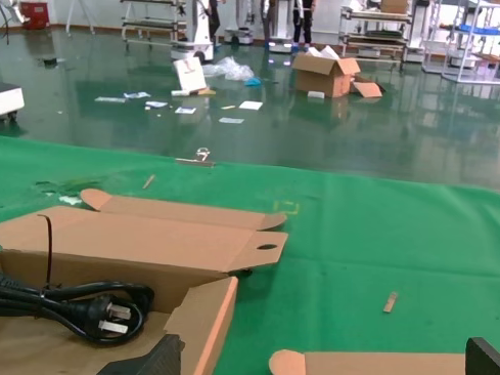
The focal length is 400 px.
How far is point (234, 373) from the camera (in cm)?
34.8
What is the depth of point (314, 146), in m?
3.023
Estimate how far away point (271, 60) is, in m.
5.156
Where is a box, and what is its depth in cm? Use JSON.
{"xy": [325, 75], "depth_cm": 397.6}
